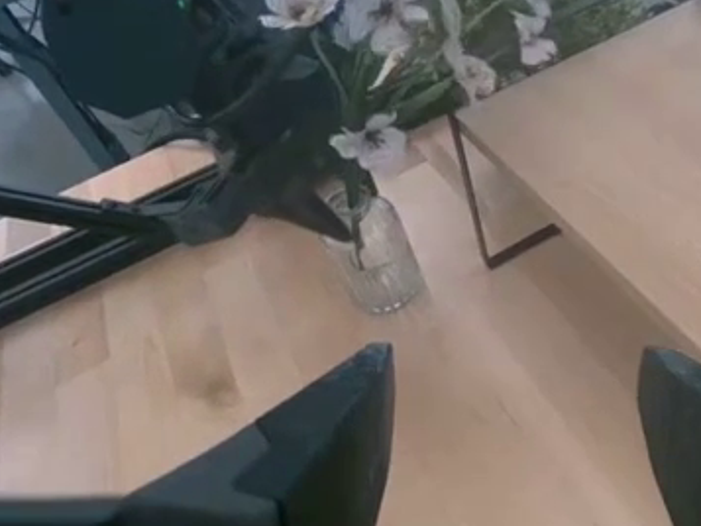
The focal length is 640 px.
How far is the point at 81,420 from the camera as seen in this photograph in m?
0.542

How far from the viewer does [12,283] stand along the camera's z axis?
67.5cm

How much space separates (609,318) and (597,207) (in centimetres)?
14.8

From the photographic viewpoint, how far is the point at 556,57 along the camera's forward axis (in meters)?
0.421

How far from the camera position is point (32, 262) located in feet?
2.229

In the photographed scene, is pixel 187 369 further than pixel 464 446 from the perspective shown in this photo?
Yes

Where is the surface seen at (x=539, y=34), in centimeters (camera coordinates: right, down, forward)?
(12.6, -15.3, 41.2)

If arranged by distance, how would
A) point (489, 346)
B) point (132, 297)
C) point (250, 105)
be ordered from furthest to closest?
point (132, 297), point (489, 346), point (250, 105)

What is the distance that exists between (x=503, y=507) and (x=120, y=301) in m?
0.413

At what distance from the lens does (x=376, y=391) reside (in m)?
0.097

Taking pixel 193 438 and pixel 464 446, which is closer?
pixel 464 446

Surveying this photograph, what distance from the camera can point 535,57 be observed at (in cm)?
40.6

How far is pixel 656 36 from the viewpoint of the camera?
39.4 cm

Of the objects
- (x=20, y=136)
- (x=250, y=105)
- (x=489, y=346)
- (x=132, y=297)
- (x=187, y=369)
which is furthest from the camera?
(x=20, y=136)

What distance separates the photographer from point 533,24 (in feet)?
1.339

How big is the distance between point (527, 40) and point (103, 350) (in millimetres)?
437

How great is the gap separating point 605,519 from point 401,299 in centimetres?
23.0

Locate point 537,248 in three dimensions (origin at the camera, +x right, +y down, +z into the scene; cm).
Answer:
(15.3, -1.2, 50.4)

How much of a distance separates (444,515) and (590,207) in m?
0.206

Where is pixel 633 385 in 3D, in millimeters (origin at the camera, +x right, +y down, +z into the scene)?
(187, 81, 393)

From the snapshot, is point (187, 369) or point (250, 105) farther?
point (187, 369)

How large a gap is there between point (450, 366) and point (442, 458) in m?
0.072

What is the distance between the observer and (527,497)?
36.9 centimetres
